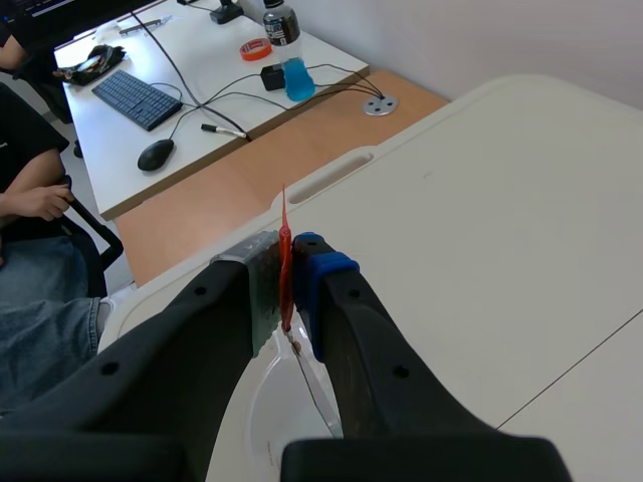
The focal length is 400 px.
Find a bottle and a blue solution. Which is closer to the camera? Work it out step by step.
Bottle: pixel (279, 20), depth ≈ 79.7 cm
Blue solution: pixel (299, 85), depth ≈ 93.3 cm
Depths: 79.7 < 93.3
Closer: bottle
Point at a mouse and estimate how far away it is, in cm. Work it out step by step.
Pixel: (153, 158)
Edges: (142, 169), (171, 140)
Apparent size = sqrt((171 - 142)^2 + (169 - 140)^2) = 41 px
True size ≈ 9.8 cm
Distance from the camera = focal length * true size / apparent size = 400 * 9.8 / 41 = 95.6 cm
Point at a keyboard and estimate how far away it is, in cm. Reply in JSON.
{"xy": [142, 102], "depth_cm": 108.7}
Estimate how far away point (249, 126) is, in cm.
91.6
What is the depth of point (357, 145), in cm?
81.1
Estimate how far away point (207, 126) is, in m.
0.942
